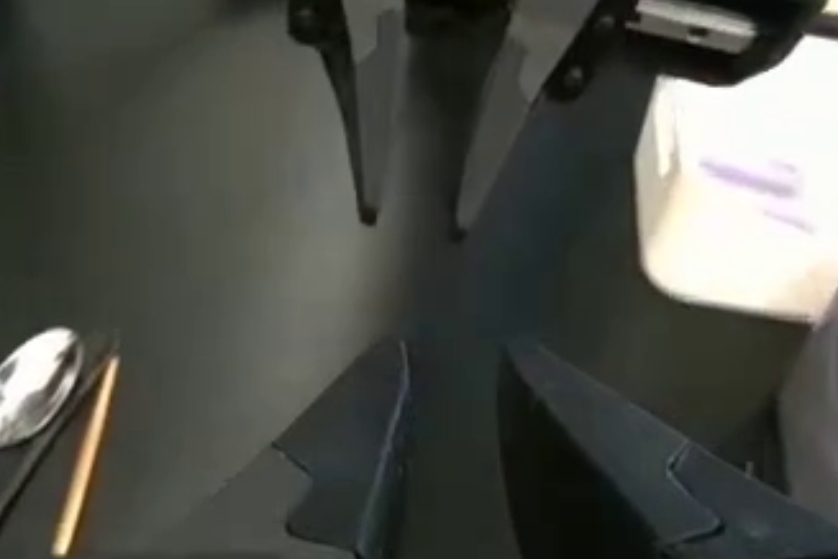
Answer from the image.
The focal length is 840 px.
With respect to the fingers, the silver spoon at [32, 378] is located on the left.
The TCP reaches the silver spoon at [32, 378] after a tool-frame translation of 16.5 cm left, 12.2 cm down and 21.5 cm forward.
